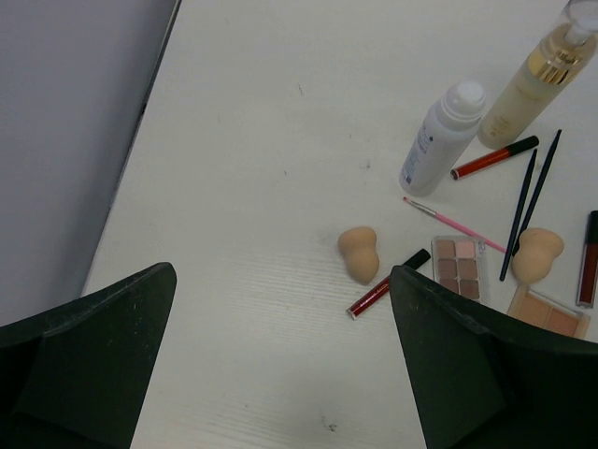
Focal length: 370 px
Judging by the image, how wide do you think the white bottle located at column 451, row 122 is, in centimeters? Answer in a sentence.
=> To grasp the white bottle located at column 451, row 122, the gripper must open about 4.1 cm.
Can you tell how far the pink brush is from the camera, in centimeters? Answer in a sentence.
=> The z-distance from the camera to the pink brush is 39.8 cm.
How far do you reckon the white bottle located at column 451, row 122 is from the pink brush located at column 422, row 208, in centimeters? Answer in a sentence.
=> The actual distance between the white bottle located at column 451, row 122 and the pink brush located at column 422, row 208 is close to 13.4 cm.
